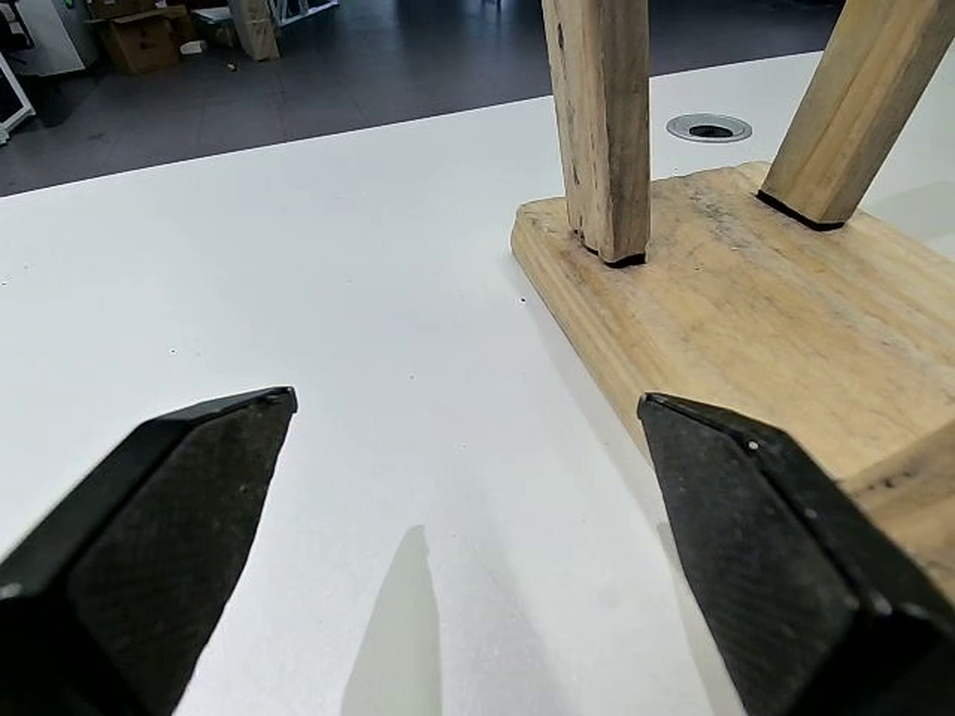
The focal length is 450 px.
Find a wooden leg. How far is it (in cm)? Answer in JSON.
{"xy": [887, 48], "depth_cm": 15.5}
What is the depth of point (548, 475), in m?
0.14
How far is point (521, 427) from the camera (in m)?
0.15
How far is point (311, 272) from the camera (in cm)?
22.9
